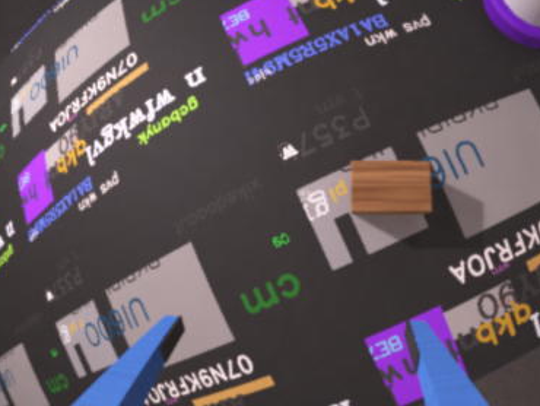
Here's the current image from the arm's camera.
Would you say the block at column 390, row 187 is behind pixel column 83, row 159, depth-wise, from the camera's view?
no

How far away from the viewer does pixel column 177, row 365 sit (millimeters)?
around 297mm

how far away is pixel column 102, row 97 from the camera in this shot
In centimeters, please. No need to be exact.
around 35cm

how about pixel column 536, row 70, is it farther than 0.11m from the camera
yes

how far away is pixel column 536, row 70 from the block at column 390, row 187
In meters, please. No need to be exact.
around 0.19m

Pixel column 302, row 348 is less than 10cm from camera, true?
no

